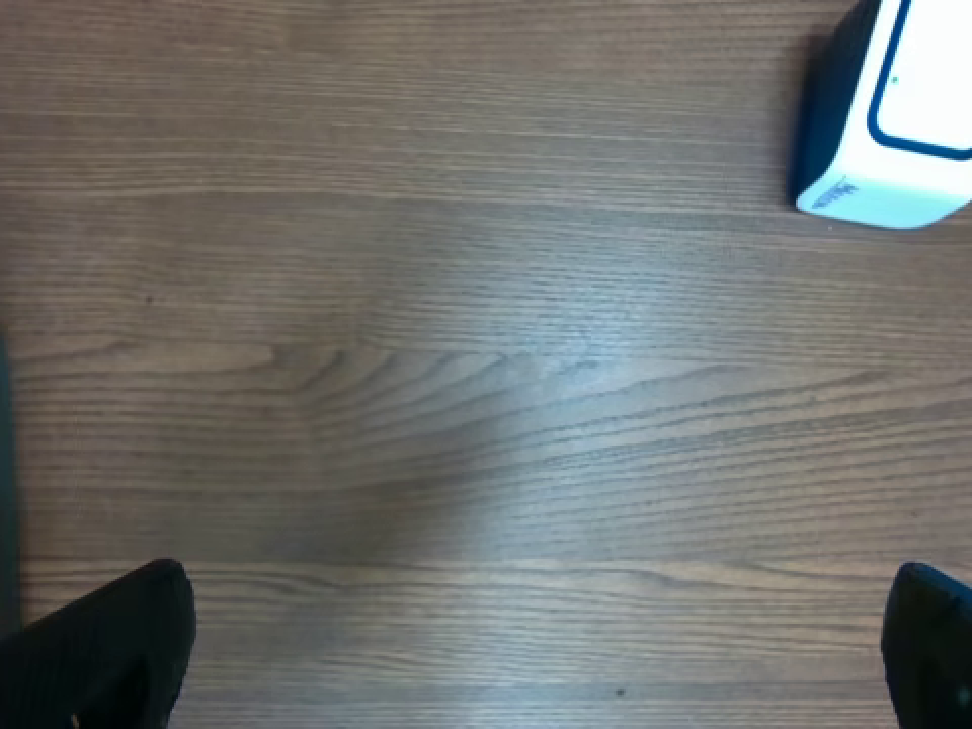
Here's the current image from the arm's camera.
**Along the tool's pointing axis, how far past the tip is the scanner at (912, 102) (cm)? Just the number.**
30.0

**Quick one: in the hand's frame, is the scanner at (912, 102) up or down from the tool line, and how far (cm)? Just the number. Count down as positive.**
-4.6

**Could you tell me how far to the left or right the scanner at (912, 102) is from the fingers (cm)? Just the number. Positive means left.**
-20.1

